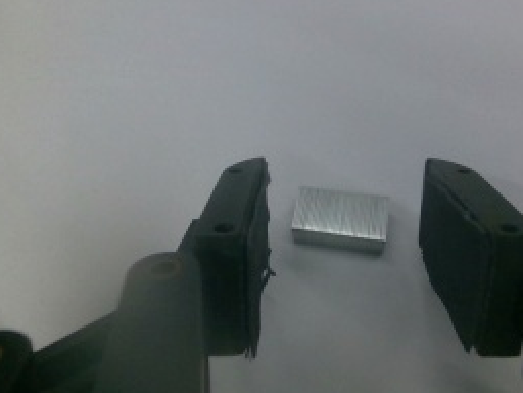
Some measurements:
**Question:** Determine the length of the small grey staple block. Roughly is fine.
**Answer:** Approx. 2 centimetres

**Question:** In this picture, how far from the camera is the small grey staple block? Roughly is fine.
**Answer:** Approx. 11 centimetres

